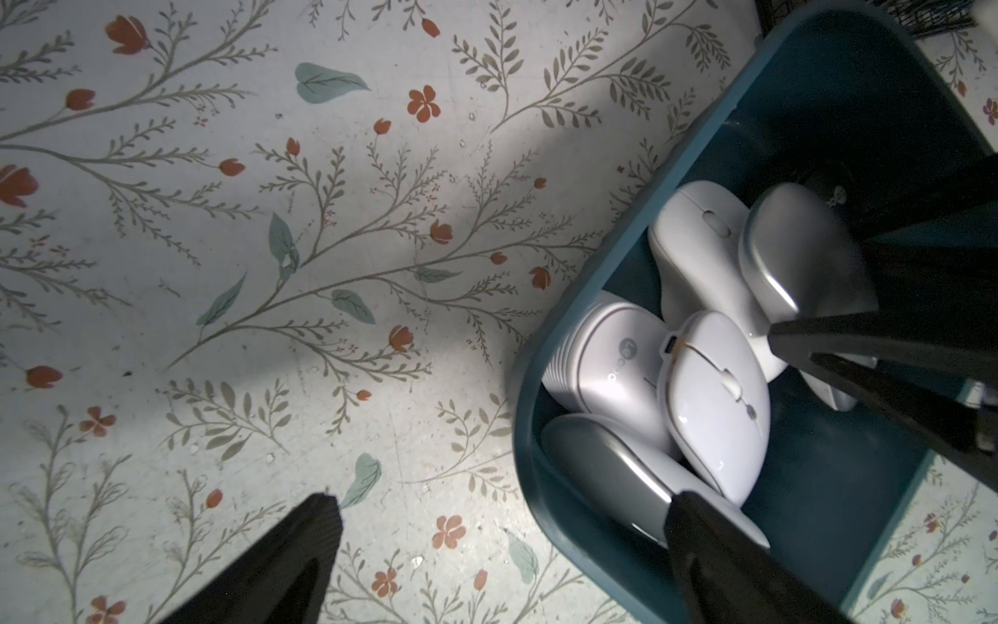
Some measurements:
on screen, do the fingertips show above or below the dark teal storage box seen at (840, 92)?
The fingertips appear below the dark teal storage box seen at (840, 92) in the picture.
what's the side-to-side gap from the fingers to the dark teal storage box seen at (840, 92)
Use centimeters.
Roughly 17 cm right for the dark teal storage box seen at (840, 92).
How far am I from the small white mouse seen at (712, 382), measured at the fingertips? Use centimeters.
Around 10 cm, I'd say.
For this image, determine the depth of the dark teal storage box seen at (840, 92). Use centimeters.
Roughly 17 cm.
